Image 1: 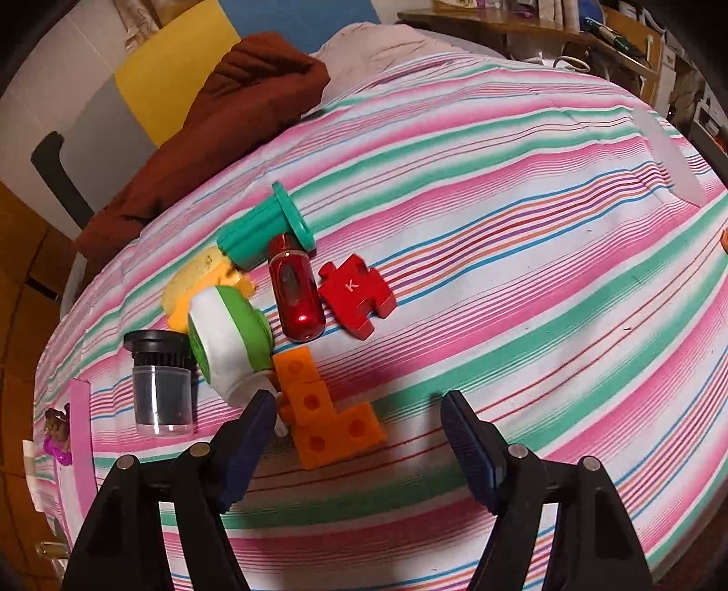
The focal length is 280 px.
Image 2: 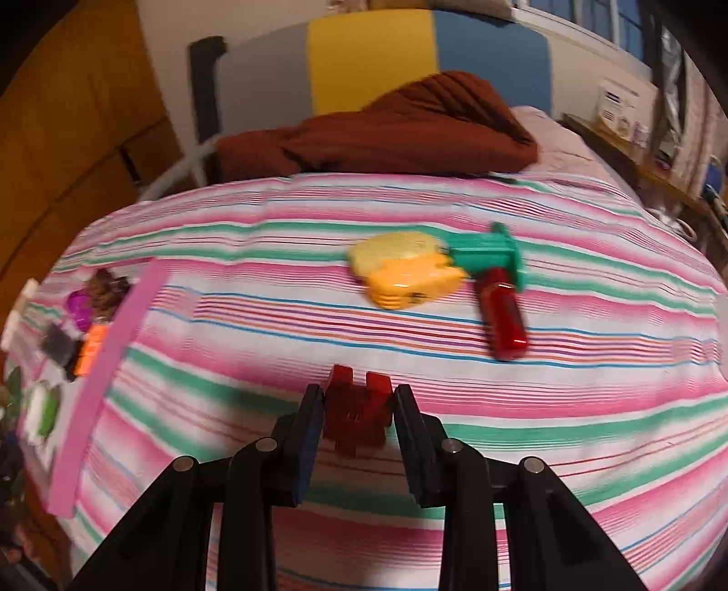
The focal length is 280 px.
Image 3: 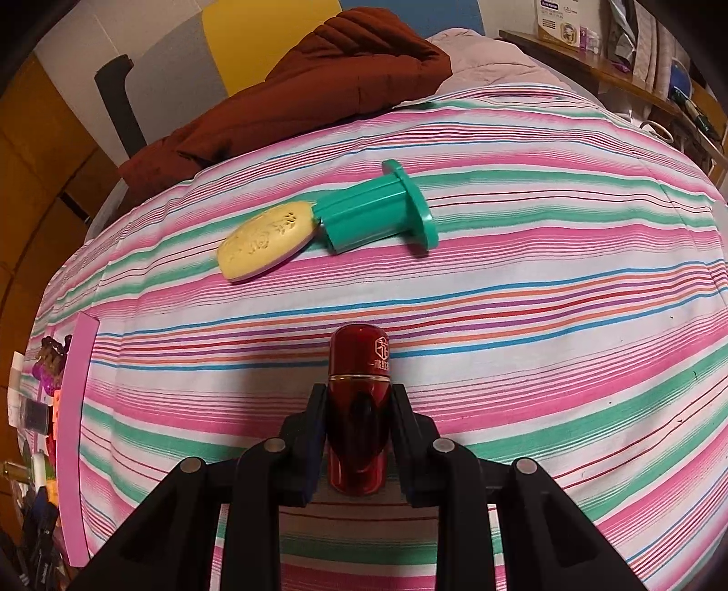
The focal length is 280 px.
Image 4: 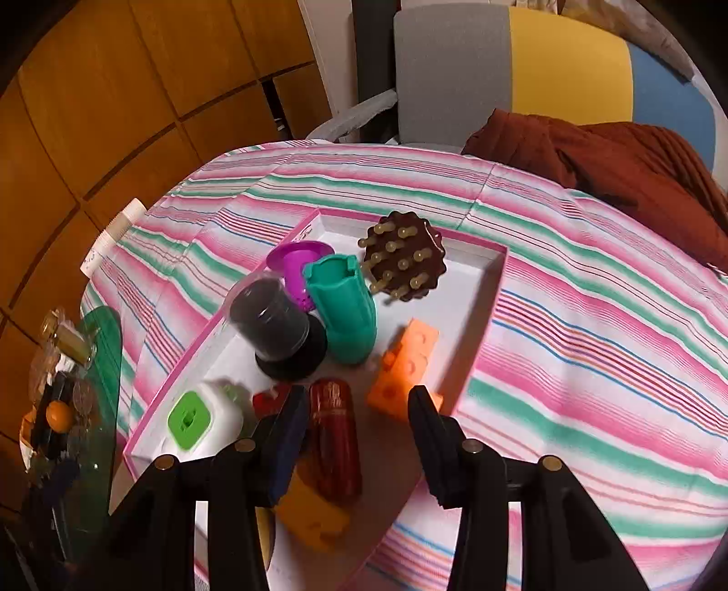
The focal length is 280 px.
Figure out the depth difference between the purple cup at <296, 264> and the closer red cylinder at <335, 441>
Approximately 6.9 cm

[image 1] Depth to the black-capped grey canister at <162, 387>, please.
Approximately 13.3 cm

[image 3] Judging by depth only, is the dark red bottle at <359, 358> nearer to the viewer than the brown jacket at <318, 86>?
Yes

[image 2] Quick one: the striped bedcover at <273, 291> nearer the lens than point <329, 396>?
No

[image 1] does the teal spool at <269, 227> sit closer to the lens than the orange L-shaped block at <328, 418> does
No

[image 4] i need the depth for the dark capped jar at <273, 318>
Approximately 15.5 cm

